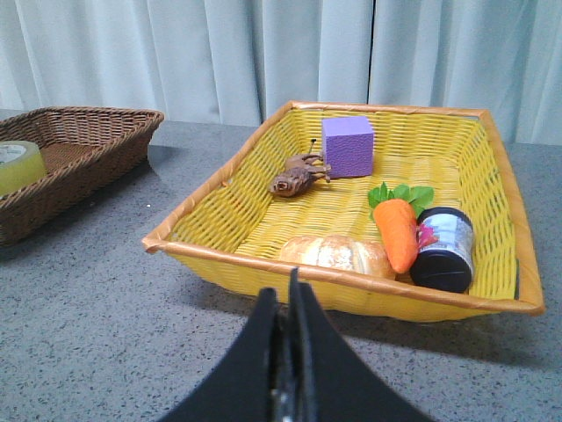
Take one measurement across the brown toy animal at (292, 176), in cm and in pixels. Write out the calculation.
True size ≈ 6.7 cm
Edges: (269, 186), (319, 165)
Size in pixels = √((319 - 269)² + (186 - 165)²) = 54 px
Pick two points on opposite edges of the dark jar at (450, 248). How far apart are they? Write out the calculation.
True size ≈ 4.0 cm
Edges: (420, 244), (470, 252)
Size in pixels = √((470 - 420)² + (252 - 244)²) = 51 px
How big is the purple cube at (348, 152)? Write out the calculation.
True size ≈ 8.1 cm
Edges: (348, 117), (348, 177)
Size in pixels = 177 - 117 = 60 px
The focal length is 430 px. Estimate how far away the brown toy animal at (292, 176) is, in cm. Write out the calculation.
Distance = focal length · true size / size in pixels = 430 · 6.7 / 54 = 53.4 cm
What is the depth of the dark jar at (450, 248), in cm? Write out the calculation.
Distance = focal length · true size / size in pixels = 430 · 4.0 / 51 = 33.7 cm
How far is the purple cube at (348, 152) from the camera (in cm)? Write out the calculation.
Distance = focal length · true size / size in pixels = 430 · 8.1 / 60 = 58.0 cm
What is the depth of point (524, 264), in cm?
31.1
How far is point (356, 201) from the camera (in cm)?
52.2
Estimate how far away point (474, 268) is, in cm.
36.7
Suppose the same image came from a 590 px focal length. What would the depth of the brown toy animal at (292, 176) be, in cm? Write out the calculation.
Distance = focal length · true size / size in pixels = 590 · 6.7 / 54 = 73.2 cm
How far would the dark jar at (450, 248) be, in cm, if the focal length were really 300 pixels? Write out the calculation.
Distance = focal length · true size / size in pixels = 300 · 4.0 / 51 = 23.5 cm
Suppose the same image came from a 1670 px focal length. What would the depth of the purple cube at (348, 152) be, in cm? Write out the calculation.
Distance = focal length · true size / size in pixels = 1670 · 8.1 / 60 = 225.4 cm
